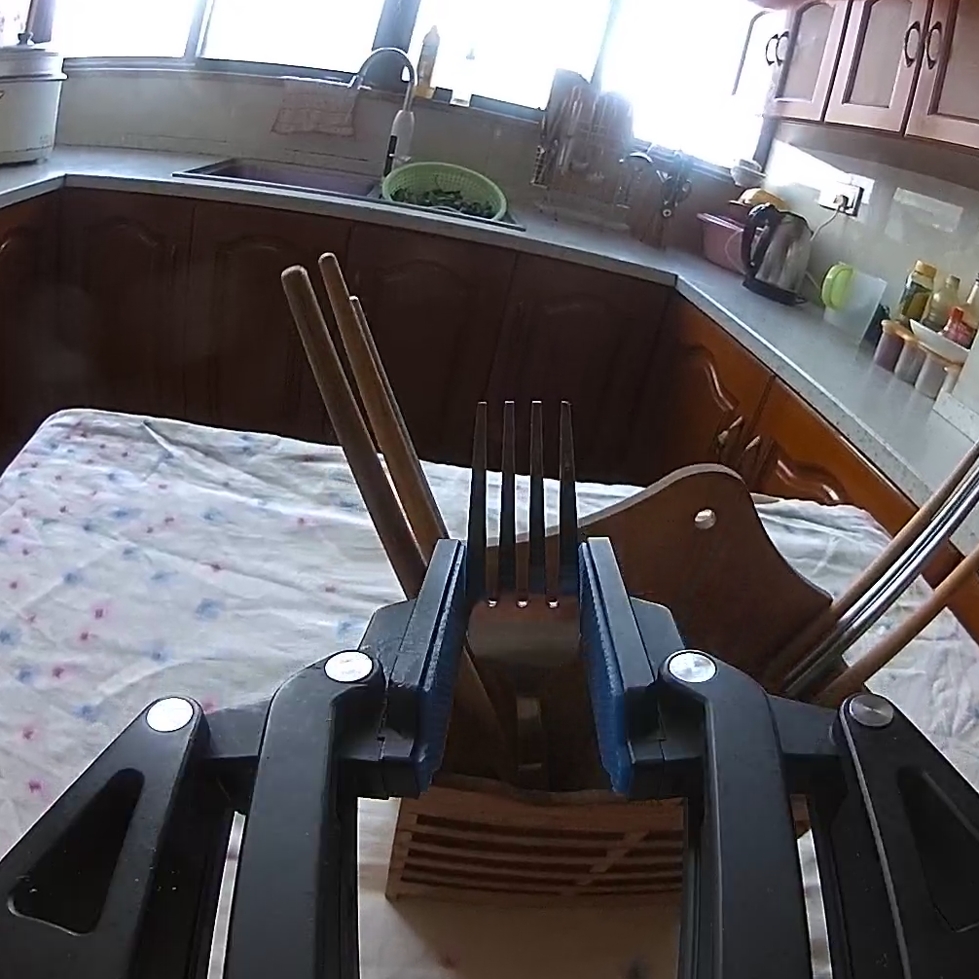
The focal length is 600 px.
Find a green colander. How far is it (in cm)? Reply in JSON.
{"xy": [445, 189], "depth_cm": 149.0}
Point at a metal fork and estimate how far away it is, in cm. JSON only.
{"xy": [526, 635], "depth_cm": 12.2}
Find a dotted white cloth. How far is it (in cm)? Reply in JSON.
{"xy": [109, 592], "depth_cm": 26.4}
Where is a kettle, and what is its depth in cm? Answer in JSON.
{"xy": [779, 251], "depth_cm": 134.5}
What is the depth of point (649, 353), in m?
1.357
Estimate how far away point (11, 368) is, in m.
0.940
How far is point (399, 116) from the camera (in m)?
1.440
